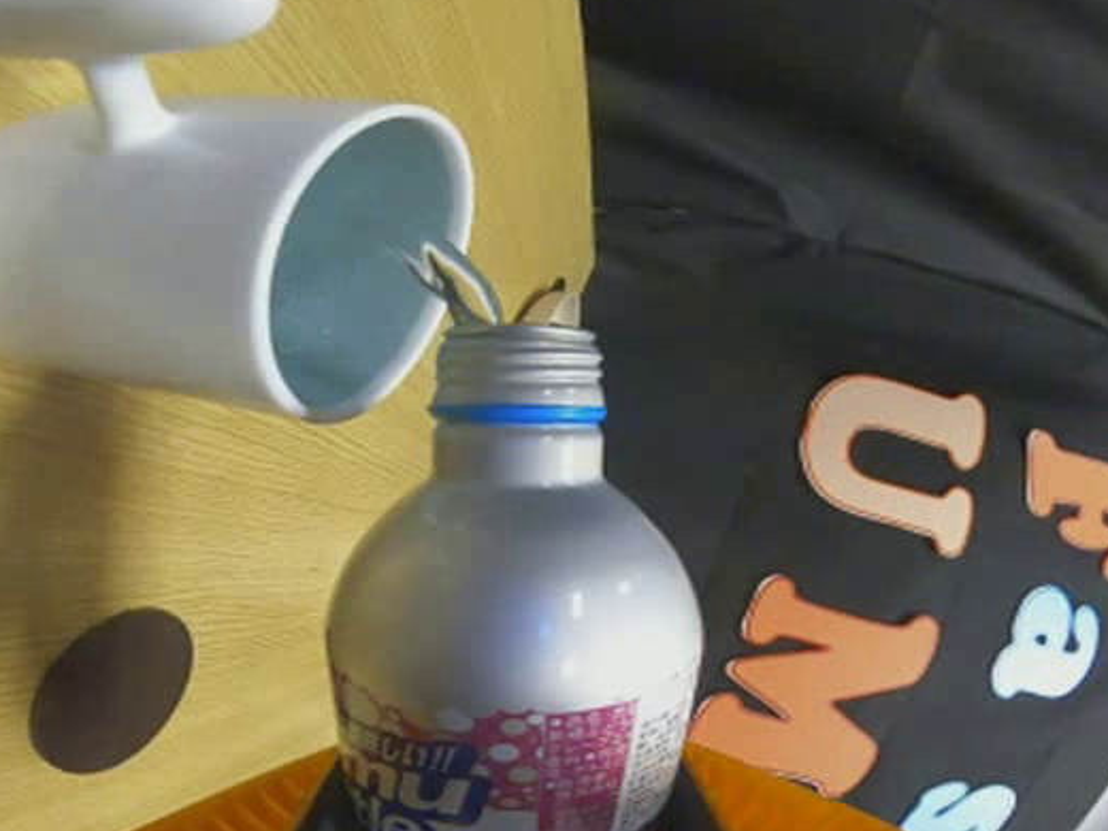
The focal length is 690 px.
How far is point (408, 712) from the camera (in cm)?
10.3
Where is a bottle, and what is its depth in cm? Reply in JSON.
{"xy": [514, 610], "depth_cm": 10.0}
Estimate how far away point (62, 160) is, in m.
0.102
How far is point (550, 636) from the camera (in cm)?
10.0
